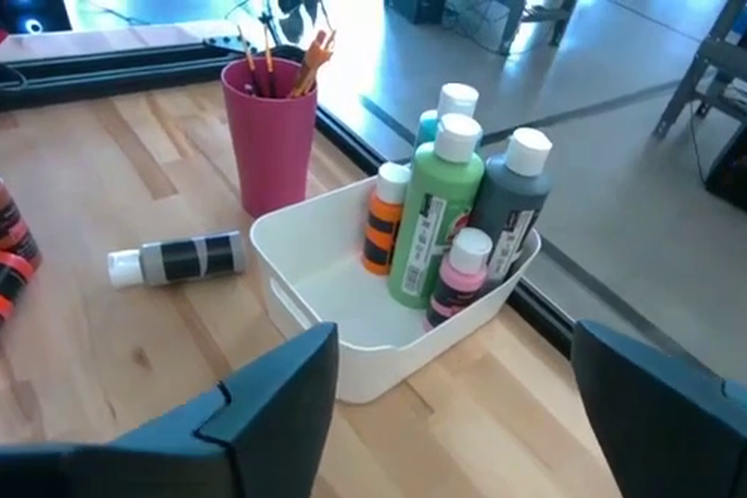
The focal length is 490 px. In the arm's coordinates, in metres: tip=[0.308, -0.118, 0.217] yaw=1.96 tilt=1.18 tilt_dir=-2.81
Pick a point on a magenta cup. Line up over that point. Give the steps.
Magenta cup: at (270, 134)
Going straight down, the gripper lands: below the image
Gap right in the image: about -0.120 m
Gap up in the image: about 0.292 m
Image right, in the arm's axes = (cos(yaw), sin(yaw)) = (cos(1.96), sin(1.96)) = (-0.379, 0.925)
Image up, in the arm's axes = (-sin(yaw), cos(yaw)) = (-0.925, -0.379)
Move = gap right * image right + gap up * image up = -0.120 * (-0.379, 0.925) + 0.292 * (-0.925, -0.379) = (-0.225, -0.222) m
Goal = tip + move = (0.308, -0.118) + (-0.225, -0.222) = (0.083, -0.340) m
Distance to move = sqrt((-0.225)^2 + (-0.222)^2) = 0.316 m
Lined up before moving (within 0.02 m)? 0.316 >= 0.02, so no
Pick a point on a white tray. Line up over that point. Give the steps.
White tray: at (380, 350)
Going straight down, the gripper lands: below the image
Gap right in the image: about -0.015 m
Gap up in the image: about 0.109 m
Image right, in the arm's axes = (cos(yaw), sin(yaw)) = (cos(1.96), sin(1.96)) = (-0.379, 0.925)
Image up, in the arm's axes = (-sin(yaw), cos(yaw)) = (-0.925, -0.379)
Move = gap right * image right + gap up * image up = -0.015 * (-0.379, 0.925) + 0.109 * (-0.925, -0.379) = (-0.095, -0.055) m
Goal = tip + move = (0.308, -0.118) + (-0.095, -0.055) = (0.213, -0.173) m
Distance to move = sqrt((-0.095)^2 + (-0.055)^2) = 0.110 m
Lined up before moving (within 0.02 m)? 0.110 >= 0.02, so no
